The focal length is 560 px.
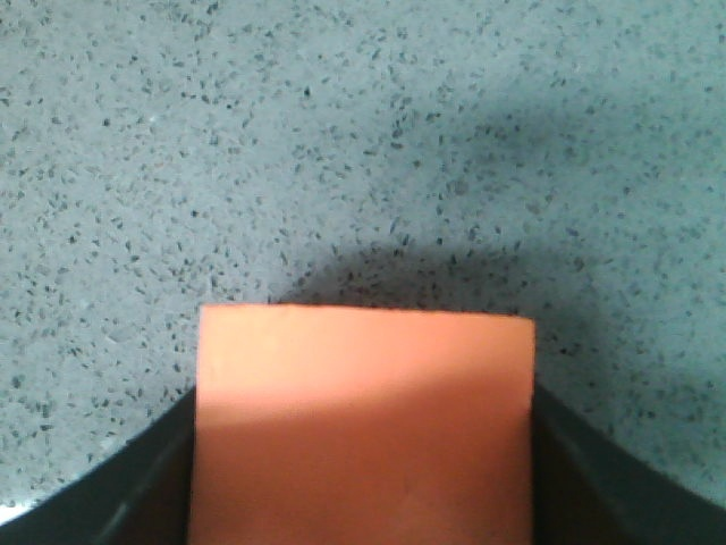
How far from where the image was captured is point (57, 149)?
168 mm

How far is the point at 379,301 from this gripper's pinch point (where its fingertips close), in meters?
0.050

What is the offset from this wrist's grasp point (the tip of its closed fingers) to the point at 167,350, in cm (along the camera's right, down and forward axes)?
(-5.8, -0.6, 4.3)

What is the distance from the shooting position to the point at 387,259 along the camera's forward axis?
16.4cm

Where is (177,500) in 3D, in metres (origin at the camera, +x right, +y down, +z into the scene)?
(-0.027, 0.036, 0.084)

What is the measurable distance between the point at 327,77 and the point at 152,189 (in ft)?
0.205

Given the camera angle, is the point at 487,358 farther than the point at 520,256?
No

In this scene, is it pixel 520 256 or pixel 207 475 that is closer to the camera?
pixel 207 475

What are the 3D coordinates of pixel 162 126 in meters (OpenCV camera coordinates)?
(-0.059, -0.040, 0.169)

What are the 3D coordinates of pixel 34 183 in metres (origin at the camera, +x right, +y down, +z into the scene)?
(-0.096, -0.022, 0.166)

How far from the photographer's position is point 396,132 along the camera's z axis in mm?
170

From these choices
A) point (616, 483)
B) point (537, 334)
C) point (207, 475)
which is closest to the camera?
point (616, 483)

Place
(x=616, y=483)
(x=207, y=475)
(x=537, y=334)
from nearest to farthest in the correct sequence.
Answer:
(x=616, y=483), (x=207, y=475), (x=537, y=334)

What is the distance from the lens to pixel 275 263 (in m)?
0.164

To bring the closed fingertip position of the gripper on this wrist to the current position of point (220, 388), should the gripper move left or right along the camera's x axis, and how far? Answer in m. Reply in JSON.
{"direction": "left", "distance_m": 0.027}

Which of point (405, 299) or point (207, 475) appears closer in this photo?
point (207, 475)

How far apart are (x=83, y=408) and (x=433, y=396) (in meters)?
0.108

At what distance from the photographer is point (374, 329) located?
101mm

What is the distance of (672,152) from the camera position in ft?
0.558

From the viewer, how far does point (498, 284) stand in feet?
0.536

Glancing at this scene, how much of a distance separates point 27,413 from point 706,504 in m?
0.161

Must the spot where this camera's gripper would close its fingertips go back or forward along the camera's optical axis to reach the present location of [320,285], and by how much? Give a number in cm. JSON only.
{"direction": "forward", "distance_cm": 4.6}

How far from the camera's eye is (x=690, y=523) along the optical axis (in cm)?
6.3

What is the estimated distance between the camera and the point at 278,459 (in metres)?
0.097

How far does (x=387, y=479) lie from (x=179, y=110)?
12.6 cm

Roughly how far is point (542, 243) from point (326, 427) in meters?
0.097

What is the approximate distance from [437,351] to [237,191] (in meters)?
0.091
